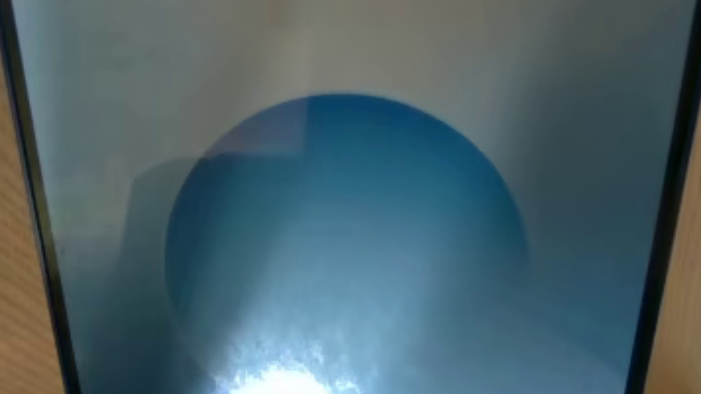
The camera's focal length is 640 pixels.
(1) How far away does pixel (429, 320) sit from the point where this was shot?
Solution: 8.0cm
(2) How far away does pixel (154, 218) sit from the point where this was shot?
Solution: 7.7cm
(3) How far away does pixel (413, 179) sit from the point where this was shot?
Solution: 7.5cm
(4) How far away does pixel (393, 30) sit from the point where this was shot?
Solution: 7.1cm
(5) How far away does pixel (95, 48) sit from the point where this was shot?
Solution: 7.2cm
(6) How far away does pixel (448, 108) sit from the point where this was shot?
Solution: 7.3cm
